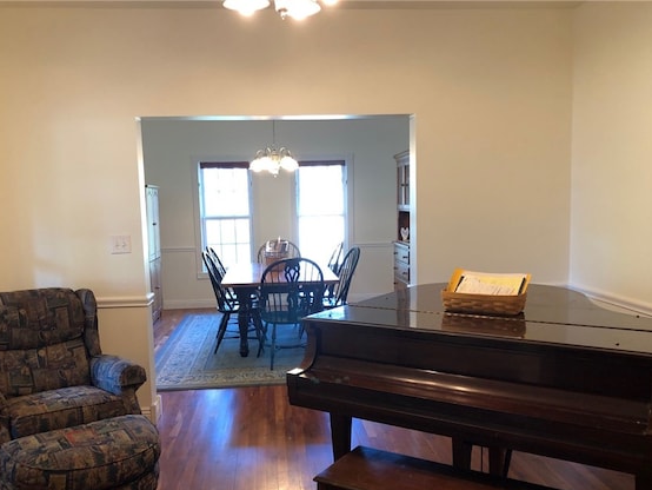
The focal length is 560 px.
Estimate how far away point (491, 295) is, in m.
2.17
